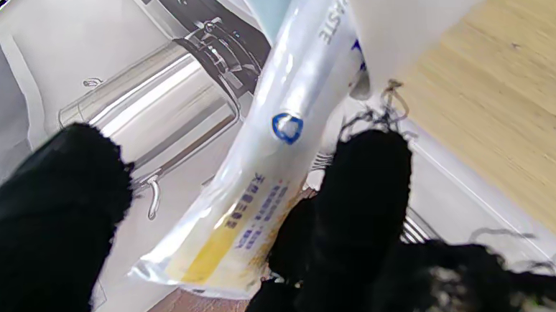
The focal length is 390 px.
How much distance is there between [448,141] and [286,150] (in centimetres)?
28.7

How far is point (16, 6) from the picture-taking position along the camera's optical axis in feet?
2.945

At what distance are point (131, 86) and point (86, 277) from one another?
0.607m

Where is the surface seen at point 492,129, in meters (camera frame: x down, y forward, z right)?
(-0.019, 0.273, 0.157)

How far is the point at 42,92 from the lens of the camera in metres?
0.705

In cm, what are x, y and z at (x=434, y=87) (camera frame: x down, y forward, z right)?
(-5.5, 30.8, 12.8)

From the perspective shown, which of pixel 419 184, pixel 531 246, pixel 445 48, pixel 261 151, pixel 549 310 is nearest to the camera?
pixel 549 310

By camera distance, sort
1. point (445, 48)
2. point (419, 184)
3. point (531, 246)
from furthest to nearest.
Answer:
point (419, 184) > point (531, 246) > point (445, 48)

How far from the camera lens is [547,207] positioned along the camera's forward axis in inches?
10.89

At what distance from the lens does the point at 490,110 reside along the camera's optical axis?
0.259 metres

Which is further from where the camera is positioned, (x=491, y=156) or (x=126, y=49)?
(x=126, y=49)

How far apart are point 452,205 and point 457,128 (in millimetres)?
90

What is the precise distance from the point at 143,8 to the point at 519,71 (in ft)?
2.272

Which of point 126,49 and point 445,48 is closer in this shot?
point 445,48

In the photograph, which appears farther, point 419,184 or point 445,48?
point 419,184

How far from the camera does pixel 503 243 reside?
0.333 metres

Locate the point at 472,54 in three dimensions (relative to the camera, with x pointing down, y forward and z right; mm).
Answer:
(-64, 238, 123)

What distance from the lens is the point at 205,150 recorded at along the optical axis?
52.2 cm

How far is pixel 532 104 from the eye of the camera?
219mm

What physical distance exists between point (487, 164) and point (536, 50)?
0.476ft

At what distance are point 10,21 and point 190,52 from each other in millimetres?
488

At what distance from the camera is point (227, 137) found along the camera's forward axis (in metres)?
0.523

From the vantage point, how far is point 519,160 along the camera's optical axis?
0.880ft
